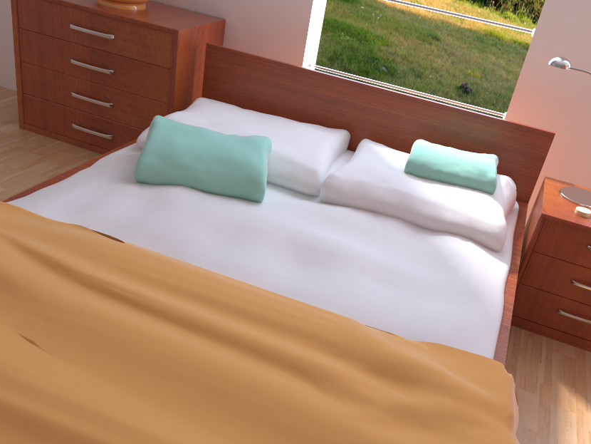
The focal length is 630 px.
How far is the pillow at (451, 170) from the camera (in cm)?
224.6
